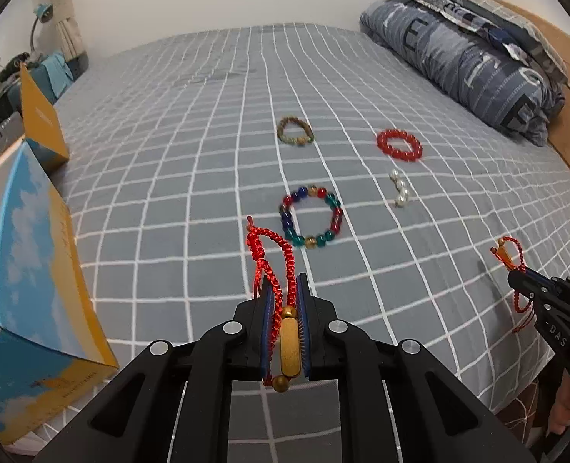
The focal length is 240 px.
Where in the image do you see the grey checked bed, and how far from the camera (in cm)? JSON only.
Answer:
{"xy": [170, 205], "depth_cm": 22.0}

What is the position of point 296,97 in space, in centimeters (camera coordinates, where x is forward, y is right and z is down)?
(39.4, 2.2, -25.1)

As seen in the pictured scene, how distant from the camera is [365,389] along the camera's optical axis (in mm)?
49

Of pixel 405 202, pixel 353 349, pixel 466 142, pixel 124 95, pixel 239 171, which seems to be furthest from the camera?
pixel 124 95

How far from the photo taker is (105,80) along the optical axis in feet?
1.855

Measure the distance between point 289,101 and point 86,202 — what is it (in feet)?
1.193

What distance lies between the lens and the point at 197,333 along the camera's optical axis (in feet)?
0.504

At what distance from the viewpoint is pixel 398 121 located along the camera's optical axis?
1.162ft

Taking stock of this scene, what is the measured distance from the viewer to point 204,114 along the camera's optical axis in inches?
13.77

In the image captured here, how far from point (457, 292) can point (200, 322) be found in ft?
0.738

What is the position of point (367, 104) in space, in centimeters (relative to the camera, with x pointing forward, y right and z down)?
(39.4, 16.2, -24.6)

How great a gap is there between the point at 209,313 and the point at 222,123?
0.921 feet

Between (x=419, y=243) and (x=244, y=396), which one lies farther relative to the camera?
(x=419, y=243)

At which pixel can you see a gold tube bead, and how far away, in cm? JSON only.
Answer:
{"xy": [285, 332], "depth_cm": 9.3}

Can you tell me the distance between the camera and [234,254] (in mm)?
193

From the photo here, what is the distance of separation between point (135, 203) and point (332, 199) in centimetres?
21.0

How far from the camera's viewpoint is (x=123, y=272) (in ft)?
0.576

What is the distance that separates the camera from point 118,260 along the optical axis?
7.12 inches

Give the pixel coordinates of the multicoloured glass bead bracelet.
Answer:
(310, 217)

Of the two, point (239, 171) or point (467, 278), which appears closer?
point (467, 278)
